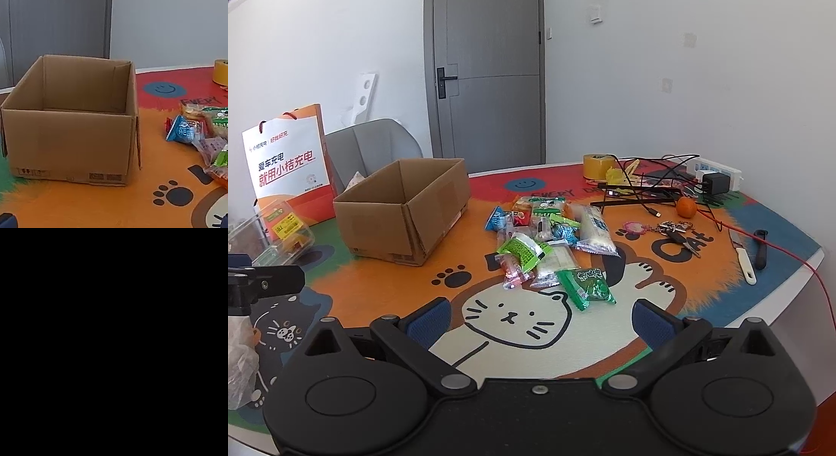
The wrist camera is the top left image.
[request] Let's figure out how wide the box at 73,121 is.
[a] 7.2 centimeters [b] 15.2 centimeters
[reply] b
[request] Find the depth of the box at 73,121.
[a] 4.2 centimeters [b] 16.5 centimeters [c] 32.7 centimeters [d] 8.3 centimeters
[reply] c
